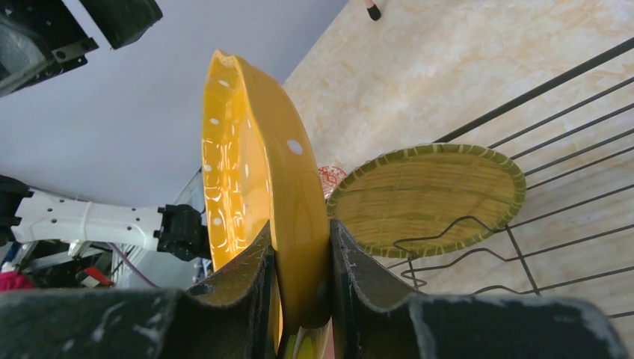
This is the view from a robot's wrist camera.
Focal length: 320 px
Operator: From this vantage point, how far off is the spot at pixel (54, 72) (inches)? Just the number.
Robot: 8.9
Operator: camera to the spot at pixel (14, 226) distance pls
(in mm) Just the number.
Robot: 459
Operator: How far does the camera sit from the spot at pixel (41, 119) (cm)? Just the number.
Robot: 65.9
